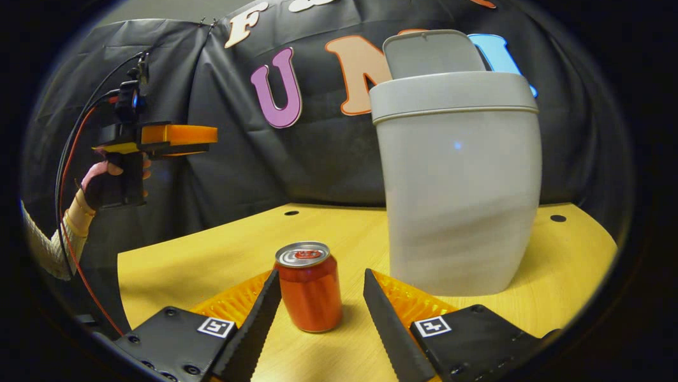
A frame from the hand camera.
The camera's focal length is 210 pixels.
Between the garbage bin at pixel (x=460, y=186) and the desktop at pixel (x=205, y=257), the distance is fifty-one centimetres.
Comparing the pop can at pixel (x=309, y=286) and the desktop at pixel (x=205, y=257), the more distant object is the desktop.
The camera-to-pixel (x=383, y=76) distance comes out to forty-nine centimetres.
